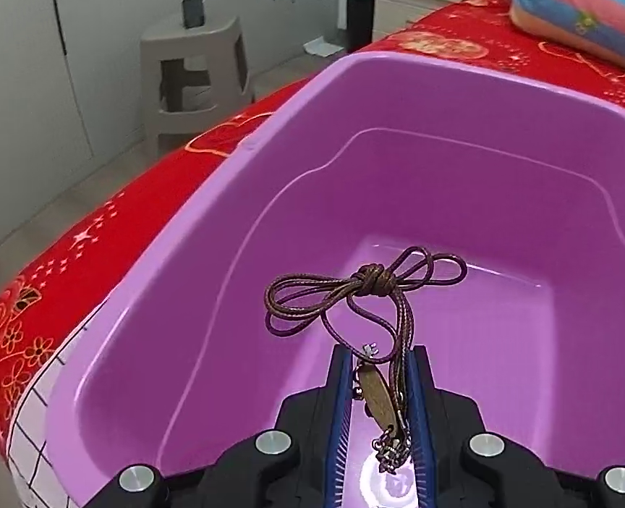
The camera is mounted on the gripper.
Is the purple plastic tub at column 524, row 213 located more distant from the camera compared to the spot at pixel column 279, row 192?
Yes
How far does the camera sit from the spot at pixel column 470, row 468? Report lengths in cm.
About 7.1 cm
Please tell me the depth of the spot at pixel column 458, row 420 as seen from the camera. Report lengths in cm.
About 8.5 cm
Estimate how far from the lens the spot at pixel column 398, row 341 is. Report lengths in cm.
About 12.6 cm
